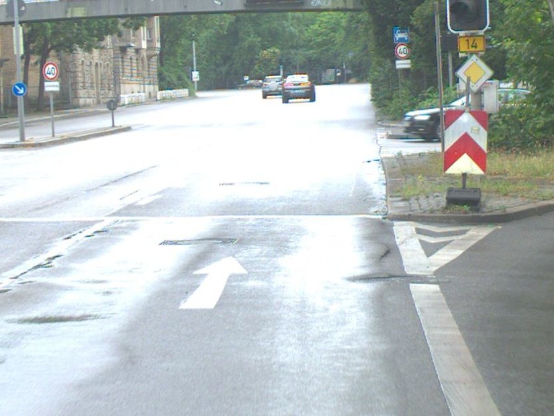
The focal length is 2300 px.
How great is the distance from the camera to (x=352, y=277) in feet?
62.1

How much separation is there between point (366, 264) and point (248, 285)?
2.16 metres

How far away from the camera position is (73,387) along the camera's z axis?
11.9 meters

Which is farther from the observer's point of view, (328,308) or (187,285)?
(187,285)

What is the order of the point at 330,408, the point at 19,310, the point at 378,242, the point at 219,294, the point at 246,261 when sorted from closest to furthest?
the point at 330,408 < the point at 19,310 < the point at 219,294 < the point at 246,261 < the point at 378,242

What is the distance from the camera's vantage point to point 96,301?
57.0 feet

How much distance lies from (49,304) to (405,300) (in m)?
2.59

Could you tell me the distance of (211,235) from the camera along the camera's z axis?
77.6ft

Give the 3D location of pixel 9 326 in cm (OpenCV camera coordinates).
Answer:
(-177, 78, 1522)

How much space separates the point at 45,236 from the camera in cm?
2404

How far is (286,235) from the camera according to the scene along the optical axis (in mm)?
23663

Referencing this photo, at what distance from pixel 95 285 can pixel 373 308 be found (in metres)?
2.98

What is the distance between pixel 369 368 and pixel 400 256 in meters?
7.98

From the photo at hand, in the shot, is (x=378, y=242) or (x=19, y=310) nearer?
(x=19, y=310)

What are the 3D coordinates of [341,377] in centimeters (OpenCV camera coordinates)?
(35, 90, 1241)

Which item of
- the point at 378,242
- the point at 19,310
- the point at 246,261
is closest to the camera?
the point at 19,310

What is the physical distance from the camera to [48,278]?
60.6ft

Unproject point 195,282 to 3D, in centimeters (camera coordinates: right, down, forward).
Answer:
(-65, 59, 1824)

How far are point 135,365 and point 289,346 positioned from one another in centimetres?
116

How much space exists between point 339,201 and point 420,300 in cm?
1329

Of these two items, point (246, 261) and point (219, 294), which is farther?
point (246, 261)

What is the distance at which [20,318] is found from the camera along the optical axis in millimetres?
15910

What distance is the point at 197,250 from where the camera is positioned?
2193 cm
